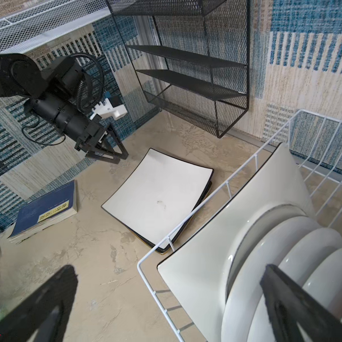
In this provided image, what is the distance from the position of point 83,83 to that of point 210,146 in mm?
369

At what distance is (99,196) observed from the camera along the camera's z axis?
0.566 metres

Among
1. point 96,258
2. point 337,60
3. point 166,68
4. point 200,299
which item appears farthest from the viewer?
point 166,68

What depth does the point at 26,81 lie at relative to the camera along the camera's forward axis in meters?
0.320

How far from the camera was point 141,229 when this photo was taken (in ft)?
1.427

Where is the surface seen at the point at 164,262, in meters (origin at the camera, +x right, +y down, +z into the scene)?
(-0.007, 0.083, 0.188)

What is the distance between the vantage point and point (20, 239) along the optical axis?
0.525 m

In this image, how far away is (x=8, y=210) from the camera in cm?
62.7

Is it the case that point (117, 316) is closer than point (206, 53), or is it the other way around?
point (117, 316)

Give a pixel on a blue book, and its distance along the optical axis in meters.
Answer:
[47,210], 0.558 meters

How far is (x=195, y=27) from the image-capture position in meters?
0.522

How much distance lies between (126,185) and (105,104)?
0.203 m

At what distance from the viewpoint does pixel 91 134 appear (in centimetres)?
38.6

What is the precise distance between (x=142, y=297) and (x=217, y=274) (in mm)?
239

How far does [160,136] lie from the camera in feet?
2.204

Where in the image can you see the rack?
(225, 190)

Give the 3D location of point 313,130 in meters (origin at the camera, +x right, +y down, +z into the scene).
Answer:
(0.327, -0.087, 0.443)

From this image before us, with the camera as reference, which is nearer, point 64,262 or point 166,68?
point 64,262

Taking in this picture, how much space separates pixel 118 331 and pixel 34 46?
0.586 meters
